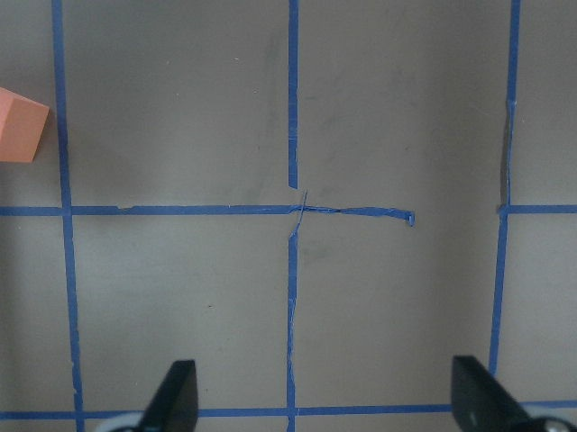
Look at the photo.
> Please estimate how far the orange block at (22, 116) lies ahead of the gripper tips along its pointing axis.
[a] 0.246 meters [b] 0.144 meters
a
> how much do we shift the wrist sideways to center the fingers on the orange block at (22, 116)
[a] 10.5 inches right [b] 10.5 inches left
b
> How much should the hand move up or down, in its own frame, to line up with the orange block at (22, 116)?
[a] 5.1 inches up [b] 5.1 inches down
a
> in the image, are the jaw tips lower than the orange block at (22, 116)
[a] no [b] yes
b
